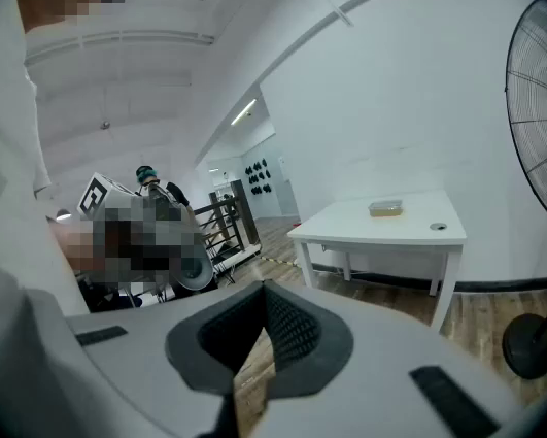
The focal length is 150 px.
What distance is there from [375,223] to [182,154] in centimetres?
404.4

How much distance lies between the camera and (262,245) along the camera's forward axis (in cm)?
306.9

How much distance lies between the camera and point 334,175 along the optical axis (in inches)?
47.46

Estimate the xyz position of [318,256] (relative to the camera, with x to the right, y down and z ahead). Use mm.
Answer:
(502, 413, 1696)

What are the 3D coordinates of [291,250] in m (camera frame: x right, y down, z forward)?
(0.286, 0.519, 2.519)

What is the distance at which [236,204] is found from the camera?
8.544 feet

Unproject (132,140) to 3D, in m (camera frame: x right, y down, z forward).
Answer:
(-3.184, -1.730, 2.460)

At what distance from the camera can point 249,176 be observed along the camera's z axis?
5.05 m

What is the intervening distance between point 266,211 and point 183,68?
188.38 inches

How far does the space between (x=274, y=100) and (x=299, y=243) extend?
1373 mm

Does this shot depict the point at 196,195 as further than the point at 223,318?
Yes

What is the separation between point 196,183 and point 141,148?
157.5cm

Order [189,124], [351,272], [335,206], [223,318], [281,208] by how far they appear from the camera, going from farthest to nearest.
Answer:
[281,208], [189,124], [351,272], [335,206], [223,318]

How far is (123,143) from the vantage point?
234.9 centimetres

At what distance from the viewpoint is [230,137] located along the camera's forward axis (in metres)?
4.52

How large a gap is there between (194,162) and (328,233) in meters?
3.79

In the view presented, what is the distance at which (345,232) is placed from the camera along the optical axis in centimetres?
70.3

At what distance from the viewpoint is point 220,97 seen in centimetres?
177.7

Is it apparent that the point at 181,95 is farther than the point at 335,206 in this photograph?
Yes

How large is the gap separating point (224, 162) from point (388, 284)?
193.67 inches

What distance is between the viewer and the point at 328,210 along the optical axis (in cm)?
112.6

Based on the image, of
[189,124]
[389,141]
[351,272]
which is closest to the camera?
[389,141]

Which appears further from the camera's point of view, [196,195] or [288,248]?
[196,195]
